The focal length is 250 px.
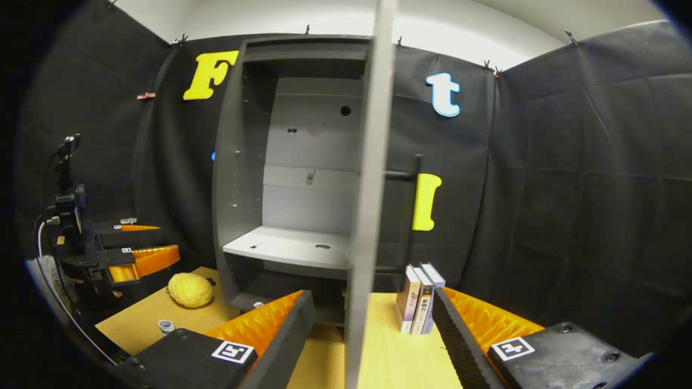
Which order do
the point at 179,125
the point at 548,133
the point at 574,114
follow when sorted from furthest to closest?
the point at 179,125, the point at 548,133, the point at 574,114

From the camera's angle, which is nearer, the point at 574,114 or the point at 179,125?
the point at 574,114

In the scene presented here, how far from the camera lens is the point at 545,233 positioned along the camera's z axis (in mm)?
676

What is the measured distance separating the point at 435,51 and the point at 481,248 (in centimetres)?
117.9

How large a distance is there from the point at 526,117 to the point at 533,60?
338mm

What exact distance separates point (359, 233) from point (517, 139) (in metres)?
1.06

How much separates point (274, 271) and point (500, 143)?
116.5cm

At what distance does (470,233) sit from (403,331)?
668 mm

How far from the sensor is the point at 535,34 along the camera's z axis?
1007 mm

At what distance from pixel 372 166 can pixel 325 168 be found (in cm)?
63.7

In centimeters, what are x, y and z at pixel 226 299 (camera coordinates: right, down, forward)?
(-33.7, 32.9, 55.9)

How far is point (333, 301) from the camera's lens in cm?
66.3

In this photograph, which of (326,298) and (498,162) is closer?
(326,298)

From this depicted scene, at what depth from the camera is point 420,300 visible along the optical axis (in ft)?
1.97

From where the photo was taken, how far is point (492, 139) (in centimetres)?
101.6

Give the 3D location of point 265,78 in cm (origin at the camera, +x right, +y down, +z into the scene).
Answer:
(-26.6, -40.8, 65.8)

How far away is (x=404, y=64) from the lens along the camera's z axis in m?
0.99

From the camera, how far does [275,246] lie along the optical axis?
610mm

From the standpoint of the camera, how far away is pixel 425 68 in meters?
0.99

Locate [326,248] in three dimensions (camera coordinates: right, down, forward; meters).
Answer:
(-0.054, 0.164, 0.638)

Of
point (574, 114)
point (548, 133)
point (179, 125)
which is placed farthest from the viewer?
point (179, 125)

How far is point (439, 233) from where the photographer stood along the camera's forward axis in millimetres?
1068

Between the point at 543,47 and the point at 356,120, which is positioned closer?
the point at 356,120
